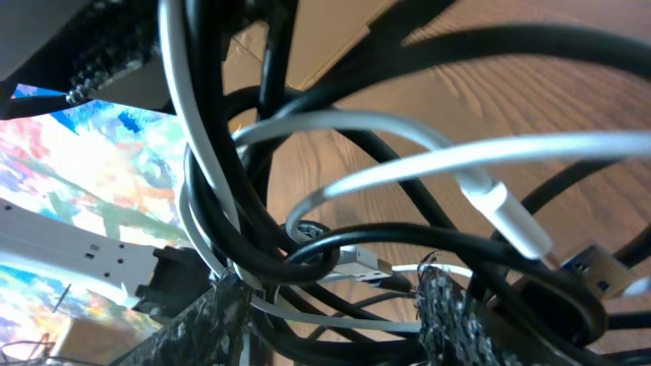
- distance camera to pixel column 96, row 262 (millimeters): 362
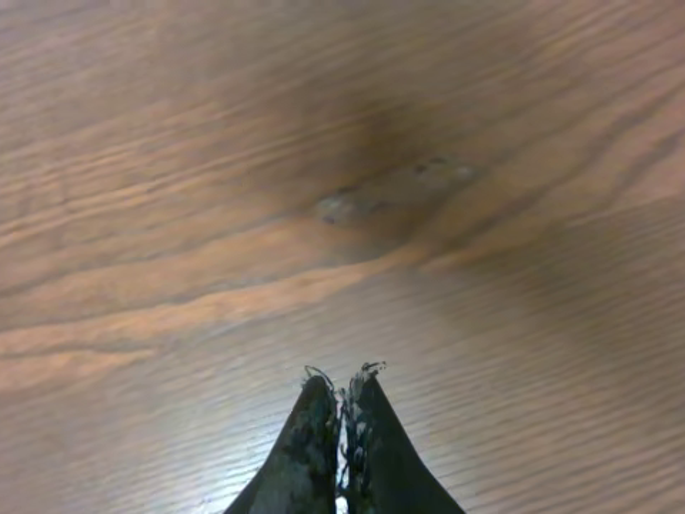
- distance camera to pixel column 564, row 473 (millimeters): 221
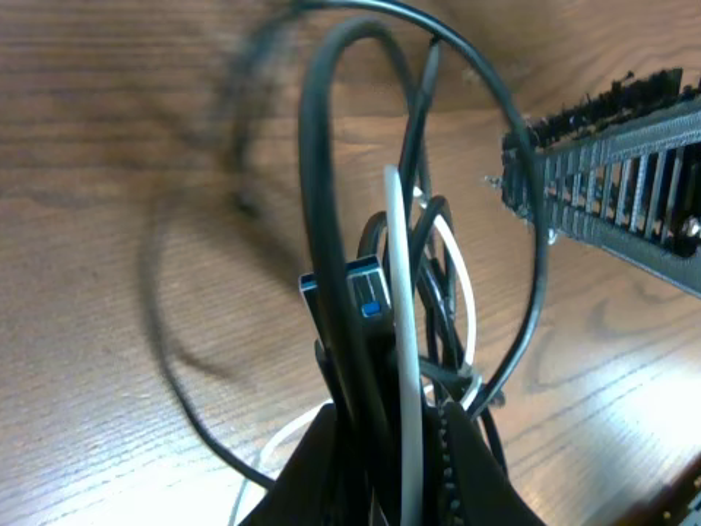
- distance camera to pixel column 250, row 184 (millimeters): 303
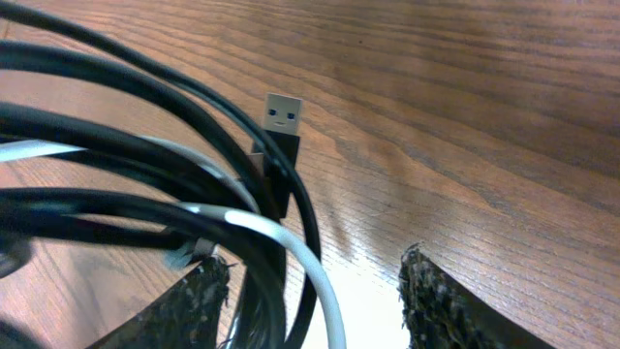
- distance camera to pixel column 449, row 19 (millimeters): 184
